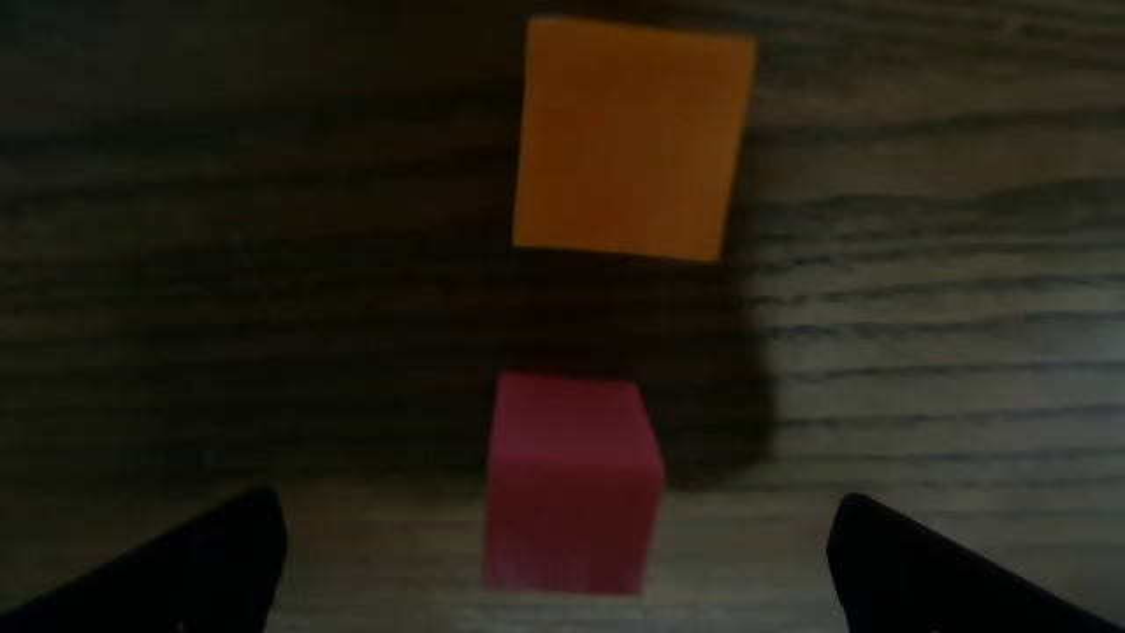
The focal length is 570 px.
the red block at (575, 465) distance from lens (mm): 80
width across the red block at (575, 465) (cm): 2.4
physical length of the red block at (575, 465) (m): 0.034
